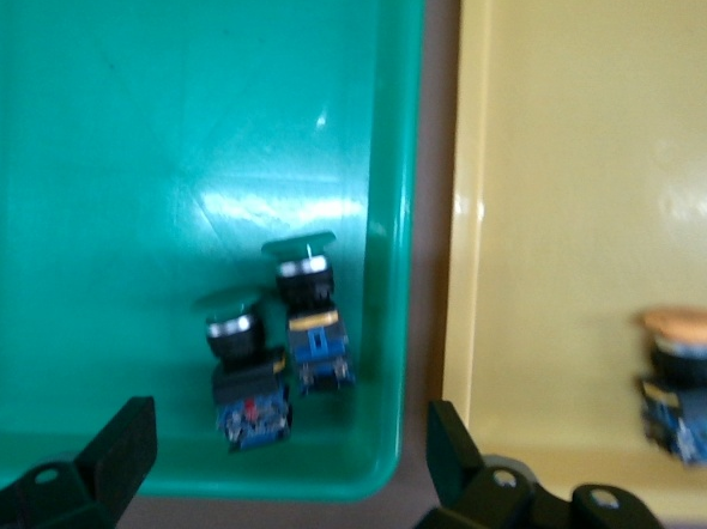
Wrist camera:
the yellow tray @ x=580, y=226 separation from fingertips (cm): 20
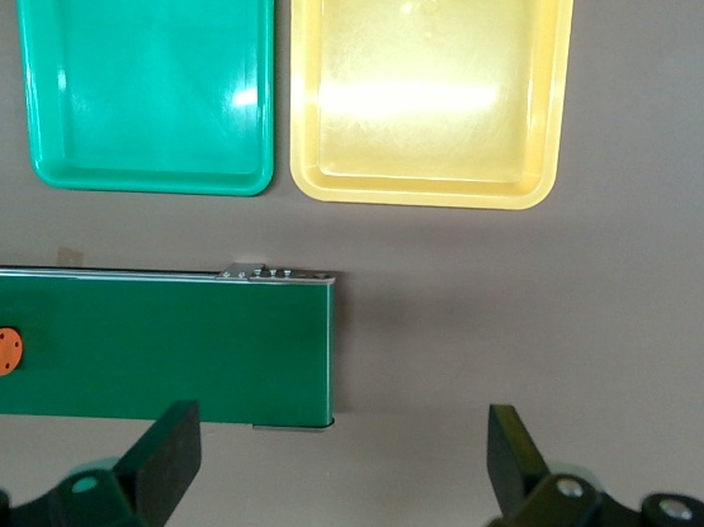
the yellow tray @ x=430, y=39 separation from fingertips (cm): 42
